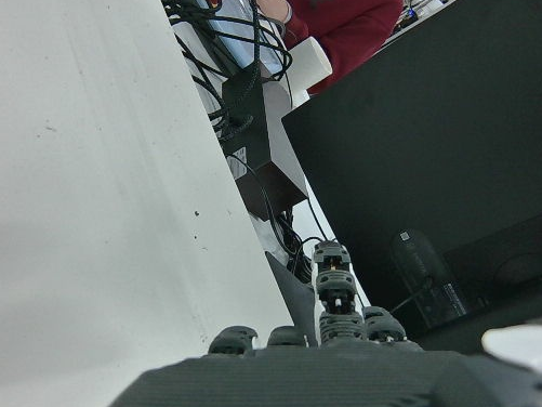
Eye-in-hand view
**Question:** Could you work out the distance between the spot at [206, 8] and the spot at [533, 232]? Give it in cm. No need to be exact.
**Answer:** around 47 centimeters

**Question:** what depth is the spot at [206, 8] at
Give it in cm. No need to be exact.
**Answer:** around 65 centimeters

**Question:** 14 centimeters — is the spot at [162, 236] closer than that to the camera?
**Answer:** no

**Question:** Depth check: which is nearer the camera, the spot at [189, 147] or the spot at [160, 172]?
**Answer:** the spot at [160, 172]

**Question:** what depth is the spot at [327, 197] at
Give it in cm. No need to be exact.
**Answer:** around 56 centimeters

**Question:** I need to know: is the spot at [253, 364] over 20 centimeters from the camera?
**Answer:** no

